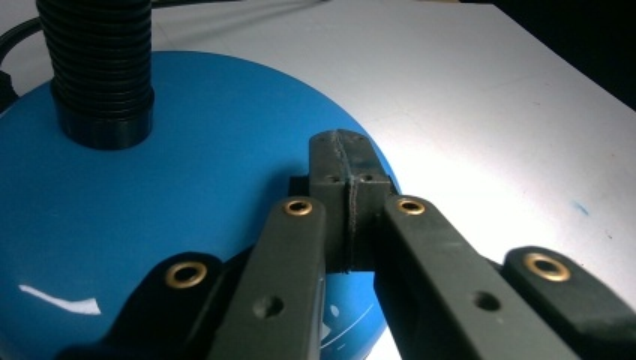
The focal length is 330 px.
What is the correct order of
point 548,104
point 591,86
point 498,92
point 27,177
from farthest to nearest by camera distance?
point 591,86
point 548,104
point 498,92
point 27,177

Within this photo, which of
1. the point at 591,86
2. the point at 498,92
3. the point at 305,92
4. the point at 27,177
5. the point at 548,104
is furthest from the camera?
the point at 591,86

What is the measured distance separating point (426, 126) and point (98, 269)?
197 mm

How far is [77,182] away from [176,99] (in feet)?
0.148

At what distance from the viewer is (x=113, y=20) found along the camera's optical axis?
0.234 ft

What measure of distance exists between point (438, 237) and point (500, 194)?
15.9 centimetres

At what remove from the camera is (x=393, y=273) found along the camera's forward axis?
0.238 ft

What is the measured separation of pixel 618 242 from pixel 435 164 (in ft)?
0.453

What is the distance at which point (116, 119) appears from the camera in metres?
0.089

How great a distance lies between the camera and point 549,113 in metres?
0.313

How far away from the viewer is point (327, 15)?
26.9 cm

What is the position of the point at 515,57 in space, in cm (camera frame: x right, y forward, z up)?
(23.5, 38.6, 14.6)

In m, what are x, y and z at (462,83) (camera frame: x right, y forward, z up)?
(0.126, 0.283, 0.085)

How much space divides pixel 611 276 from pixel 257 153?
8.40 inches

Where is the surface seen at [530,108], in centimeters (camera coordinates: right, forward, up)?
(19.9, 30.3, 6.7)

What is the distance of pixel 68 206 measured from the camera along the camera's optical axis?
8.3 centimetres

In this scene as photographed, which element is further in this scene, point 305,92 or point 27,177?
point 305,92

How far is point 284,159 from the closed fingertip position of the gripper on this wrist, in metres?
0.021

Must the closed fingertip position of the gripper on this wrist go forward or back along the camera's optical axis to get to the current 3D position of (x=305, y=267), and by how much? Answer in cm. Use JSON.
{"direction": "back", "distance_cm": 4.9}

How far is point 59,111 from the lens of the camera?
0.289ft

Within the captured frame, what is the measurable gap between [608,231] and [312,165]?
9.22 inches

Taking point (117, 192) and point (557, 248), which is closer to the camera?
point (117, 192)

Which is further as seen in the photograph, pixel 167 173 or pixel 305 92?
pixel 305 92

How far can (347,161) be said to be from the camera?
3.73 inches

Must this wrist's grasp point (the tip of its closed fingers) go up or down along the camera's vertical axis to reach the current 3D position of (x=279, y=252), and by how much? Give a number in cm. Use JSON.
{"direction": "down", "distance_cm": 1.9}

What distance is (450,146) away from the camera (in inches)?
8.36

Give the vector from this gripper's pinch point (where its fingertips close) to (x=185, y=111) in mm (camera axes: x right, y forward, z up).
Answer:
(-52, 9, 20)
